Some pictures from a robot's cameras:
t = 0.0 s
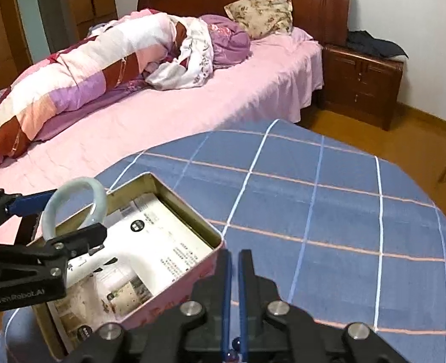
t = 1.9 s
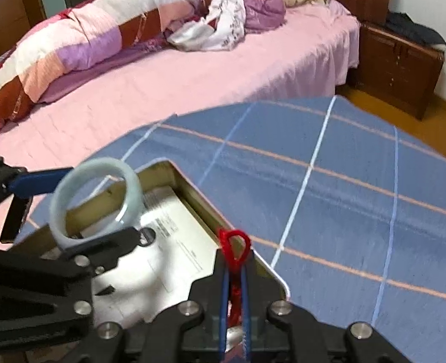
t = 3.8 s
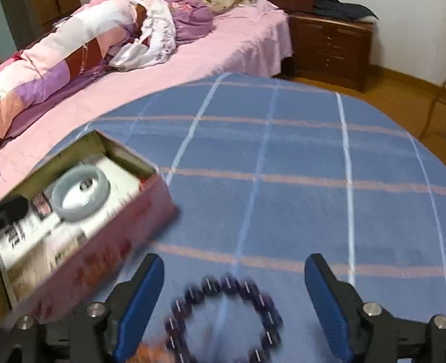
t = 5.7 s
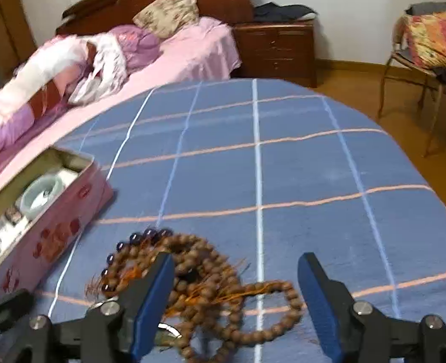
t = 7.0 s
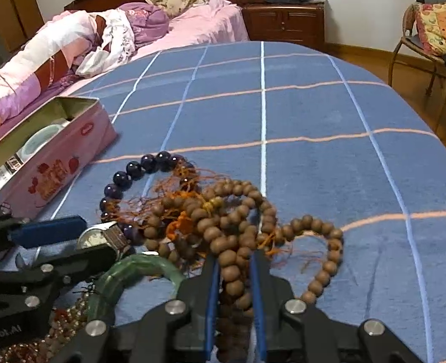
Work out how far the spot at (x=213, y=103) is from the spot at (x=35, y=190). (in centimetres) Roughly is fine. 20 cm
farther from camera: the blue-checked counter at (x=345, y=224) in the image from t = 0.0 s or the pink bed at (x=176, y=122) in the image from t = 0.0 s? the pink bed
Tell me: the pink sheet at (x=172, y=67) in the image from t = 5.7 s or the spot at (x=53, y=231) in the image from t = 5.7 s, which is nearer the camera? the spot at (x=53, y=231) in the image from t = 5.7 s
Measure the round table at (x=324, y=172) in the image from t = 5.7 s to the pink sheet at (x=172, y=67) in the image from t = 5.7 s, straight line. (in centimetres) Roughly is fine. 107 cm
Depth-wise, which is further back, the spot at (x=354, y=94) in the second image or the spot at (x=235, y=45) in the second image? the spot at (x=354, y=94) in the second image
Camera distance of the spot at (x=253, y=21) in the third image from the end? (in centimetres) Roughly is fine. 127 cm
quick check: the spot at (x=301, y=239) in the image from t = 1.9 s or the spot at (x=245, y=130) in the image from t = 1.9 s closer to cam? the spot at (x=301, y=239) in the image from t = 1.9 s
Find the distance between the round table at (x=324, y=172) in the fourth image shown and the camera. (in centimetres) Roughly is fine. 23 cm
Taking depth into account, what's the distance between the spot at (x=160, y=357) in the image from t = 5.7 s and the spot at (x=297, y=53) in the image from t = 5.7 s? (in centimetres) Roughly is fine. 173 cm
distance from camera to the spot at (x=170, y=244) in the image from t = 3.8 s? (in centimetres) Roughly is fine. 22 cm
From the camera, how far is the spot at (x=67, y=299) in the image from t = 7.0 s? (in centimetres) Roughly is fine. 14 cm
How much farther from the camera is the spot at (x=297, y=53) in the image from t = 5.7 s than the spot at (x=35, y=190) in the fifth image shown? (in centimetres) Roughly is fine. 129 cm
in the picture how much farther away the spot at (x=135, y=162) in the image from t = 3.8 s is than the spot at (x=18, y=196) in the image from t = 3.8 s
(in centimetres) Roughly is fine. 11 cm
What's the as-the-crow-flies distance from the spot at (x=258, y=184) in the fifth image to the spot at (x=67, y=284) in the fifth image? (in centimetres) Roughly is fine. 14 cm
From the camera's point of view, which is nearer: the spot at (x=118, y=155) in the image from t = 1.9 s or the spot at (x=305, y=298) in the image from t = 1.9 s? the spot at (x=305, y=298) in the image from t = 1.9 s
